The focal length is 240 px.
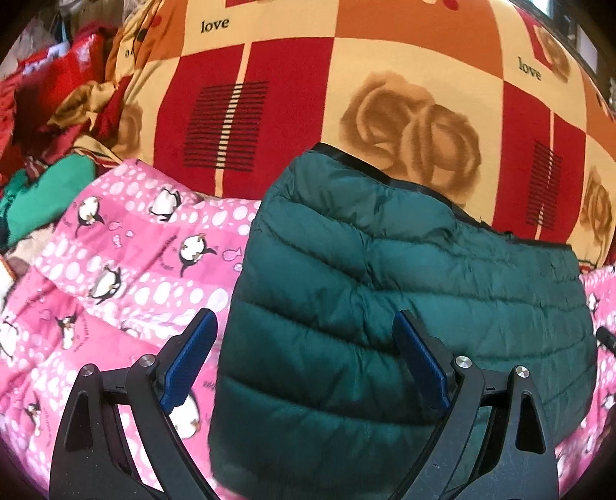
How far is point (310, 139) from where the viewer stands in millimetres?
277

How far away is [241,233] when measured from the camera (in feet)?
0.84

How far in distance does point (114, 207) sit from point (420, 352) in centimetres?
35.3

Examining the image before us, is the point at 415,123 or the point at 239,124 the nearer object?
the point at 415,123

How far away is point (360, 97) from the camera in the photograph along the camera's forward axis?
249mm

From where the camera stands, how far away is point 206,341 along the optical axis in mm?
100

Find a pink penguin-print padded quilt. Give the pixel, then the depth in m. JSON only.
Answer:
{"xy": [127, 269], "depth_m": 0.211}

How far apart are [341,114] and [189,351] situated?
0.963 ft

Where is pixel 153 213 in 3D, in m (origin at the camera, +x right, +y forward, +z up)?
(-0.202, 0.267, 0.051)

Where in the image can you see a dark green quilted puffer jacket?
(385,292)

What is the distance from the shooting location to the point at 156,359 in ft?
0.22

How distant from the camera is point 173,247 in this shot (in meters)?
0.24

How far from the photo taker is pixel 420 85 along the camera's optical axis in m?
0.23

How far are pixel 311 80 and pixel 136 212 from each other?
29.1 centimetres

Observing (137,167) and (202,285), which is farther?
(137,167)

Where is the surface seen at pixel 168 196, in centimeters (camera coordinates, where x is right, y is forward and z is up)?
(-18.8, 28.4, 7.7)

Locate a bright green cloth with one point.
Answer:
[42, 196]

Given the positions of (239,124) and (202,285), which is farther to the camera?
(239,124)

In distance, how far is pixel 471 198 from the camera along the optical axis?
0.26 metres

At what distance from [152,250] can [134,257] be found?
0.02 meters
